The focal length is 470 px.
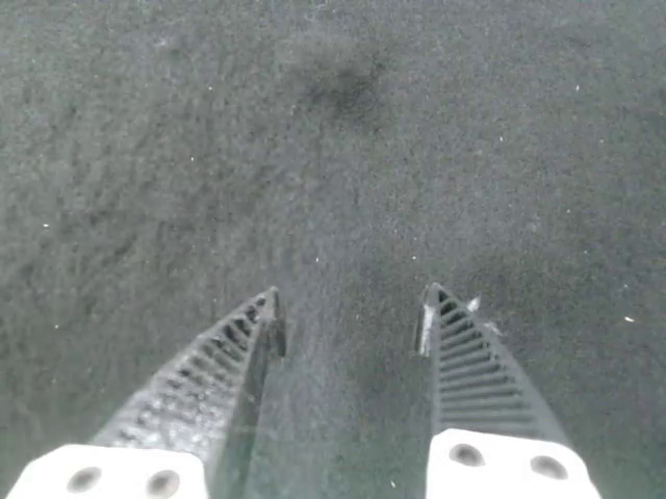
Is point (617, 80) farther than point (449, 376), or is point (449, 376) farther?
point (617, 80)

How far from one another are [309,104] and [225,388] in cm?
11.2

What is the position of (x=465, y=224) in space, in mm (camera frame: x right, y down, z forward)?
(46, -6, 157)

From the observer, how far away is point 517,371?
0.10 metres

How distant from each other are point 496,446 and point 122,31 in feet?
0.63

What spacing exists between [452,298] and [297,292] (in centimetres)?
5.5

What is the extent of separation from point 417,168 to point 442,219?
0.02m

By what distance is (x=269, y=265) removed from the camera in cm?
15.9

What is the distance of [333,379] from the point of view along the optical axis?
0.490 feet

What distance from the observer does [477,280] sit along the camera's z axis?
15.2 cm

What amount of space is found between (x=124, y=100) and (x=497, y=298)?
0.499 feet

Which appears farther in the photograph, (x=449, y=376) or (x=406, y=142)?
(x=406, y=142)

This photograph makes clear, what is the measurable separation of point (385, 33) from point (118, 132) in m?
0.11

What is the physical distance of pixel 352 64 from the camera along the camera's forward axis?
0.568 feet

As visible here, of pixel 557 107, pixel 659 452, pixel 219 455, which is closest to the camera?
pixel 219 455

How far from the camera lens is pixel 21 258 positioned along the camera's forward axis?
0.550 feet

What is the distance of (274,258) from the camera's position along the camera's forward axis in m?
0.16

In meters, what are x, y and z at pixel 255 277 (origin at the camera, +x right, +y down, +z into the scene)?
(-0.024, 0.011, 0.159)

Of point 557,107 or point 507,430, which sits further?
point 557,107

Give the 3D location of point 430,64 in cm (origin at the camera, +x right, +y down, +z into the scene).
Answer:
(3.7, -6.4, 17.1)

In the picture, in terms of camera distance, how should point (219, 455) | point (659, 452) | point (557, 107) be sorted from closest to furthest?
point (219, 455) → point (659, 452) → point (557, 107)

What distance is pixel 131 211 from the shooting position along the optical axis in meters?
0.17

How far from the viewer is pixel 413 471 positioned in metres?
0.14
